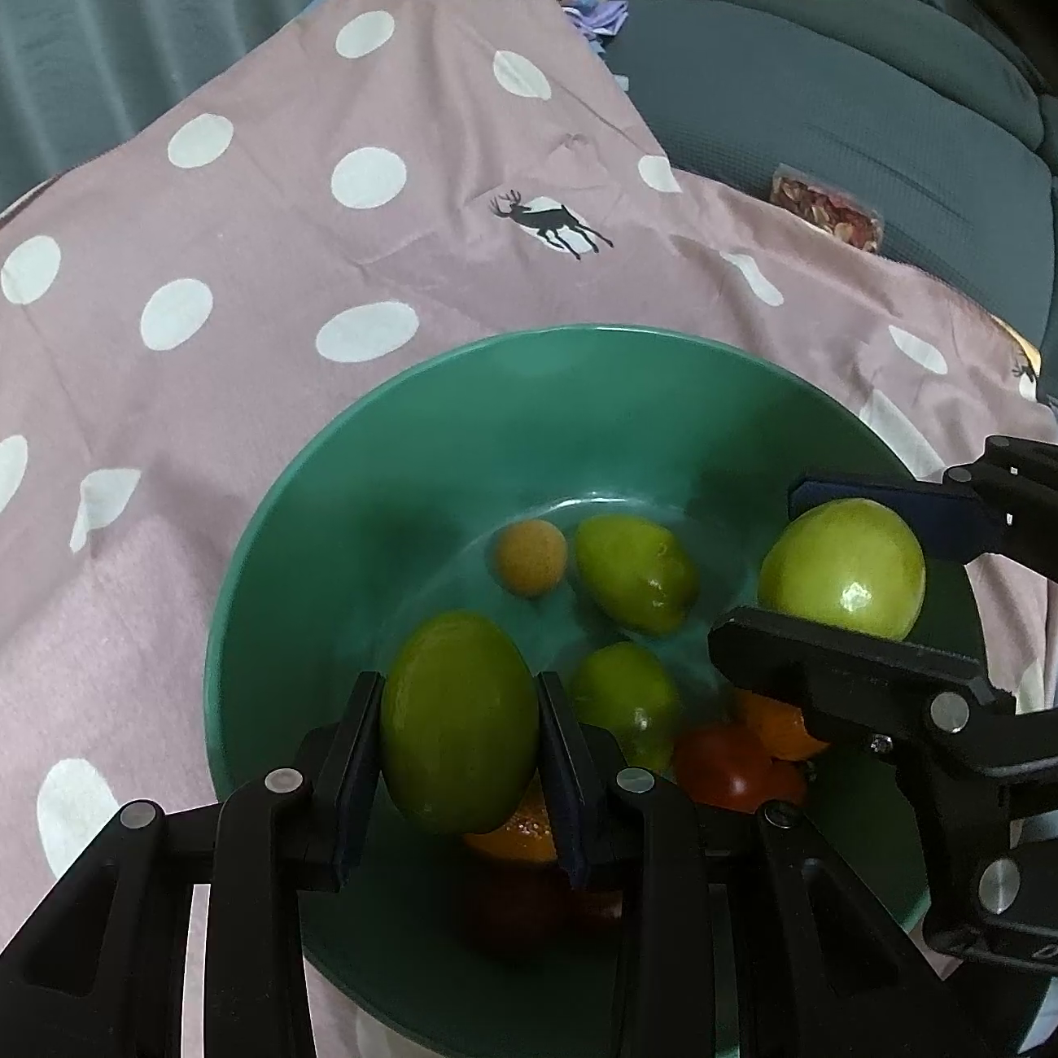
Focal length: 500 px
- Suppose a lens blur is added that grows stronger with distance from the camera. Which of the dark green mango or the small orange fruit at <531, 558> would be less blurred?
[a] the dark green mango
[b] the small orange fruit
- [a]
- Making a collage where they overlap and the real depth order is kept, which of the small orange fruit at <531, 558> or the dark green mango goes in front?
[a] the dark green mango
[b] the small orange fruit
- [a]
